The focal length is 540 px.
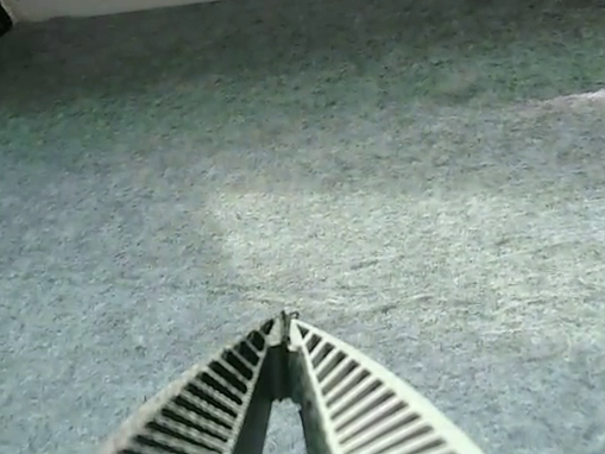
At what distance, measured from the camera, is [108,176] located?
343mm

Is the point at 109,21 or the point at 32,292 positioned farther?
the point at 109,21

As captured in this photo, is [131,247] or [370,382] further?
[131,247]

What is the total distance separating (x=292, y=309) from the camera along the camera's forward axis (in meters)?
0.237

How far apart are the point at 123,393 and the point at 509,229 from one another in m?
0.183

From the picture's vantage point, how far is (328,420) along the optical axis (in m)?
0.096

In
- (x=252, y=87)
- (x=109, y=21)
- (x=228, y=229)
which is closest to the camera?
(x=228, y=229)

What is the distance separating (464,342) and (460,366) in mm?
10

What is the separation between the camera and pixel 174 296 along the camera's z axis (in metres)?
0.261

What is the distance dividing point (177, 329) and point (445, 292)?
122mm

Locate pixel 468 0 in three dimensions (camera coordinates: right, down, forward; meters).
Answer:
(0.115, -0.156, 0.373)

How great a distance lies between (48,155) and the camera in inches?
14.90

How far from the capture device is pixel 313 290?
242mm

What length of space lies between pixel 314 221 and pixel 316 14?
21.5 cm

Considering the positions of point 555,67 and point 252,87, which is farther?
point 252,87

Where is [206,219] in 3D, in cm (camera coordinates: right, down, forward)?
(-5.2, -0.4, 29.3)

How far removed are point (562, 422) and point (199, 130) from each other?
267 millimetres

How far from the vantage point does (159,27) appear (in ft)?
1.540

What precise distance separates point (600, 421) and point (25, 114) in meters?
0.429

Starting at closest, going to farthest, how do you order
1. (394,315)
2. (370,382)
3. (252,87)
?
(370,382)
(394,315)
(252,87)

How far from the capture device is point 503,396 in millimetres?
188

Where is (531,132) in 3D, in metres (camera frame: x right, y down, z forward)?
(0.117, -0.048, 0.273)

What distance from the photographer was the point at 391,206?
26.4 centimetres
